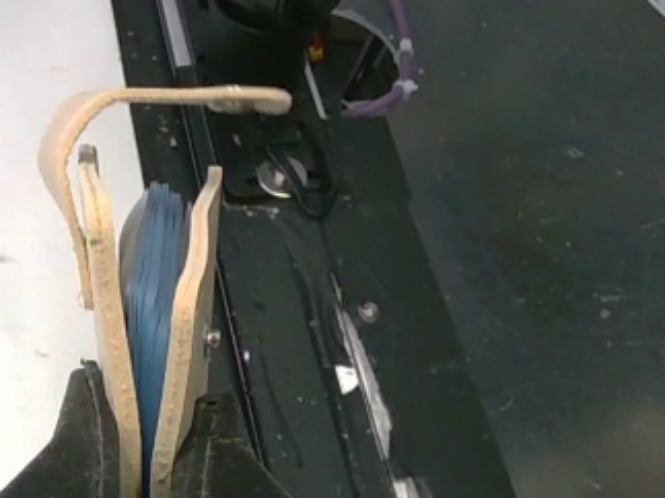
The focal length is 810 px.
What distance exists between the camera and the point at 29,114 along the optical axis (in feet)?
1.562

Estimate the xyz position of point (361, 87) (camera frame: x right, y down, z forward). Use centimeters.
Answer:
(1.7, -10.5, 54.5)

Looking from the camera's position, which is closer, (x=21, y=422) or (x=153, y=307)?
(x=153, y=307)

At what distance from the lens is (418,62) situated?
57.0cm

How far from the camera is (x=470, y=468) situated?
0.424m

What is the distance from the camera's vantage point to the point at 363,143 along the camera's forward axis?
521mm

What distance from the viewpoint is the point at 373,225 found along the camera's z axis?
49.0 centimetres

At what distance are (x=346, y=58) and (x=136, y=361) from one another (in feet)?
1.537

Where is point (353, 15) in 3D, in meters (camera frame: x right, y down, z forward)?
(0.012, -0.160, 0.575)

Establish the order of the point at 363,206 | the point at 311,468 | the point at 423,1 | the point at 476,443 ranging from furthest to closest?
1. the point at 423,1
2. the point at 363,206
3. the point at 476,443
4. the point at 311,468

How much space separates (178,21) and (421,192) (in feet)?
0.655

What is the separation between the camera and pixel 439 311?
1.539 feet

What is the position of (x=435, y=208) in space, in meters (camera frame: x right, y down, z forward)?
(0.061, -0.024, 0.508)

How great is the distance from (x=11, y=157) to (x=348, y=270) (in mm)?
208

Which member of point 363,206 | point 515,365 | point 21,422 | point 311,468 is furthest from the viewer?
point 363,206

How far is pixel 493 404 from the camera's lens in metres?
0.446

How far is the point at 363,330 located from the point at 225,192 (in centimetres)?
11.5

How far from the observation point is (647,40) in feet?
2.074

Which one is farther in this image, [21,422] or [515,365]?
[515,365]

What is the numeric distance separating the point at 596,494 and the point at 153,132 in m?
0.323

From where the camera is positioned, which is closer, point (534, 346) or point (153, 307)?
point (153, 307)

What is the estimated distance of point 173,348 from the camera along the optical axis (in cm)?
10.6

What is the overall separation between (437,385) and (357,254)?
8.9 centimetres
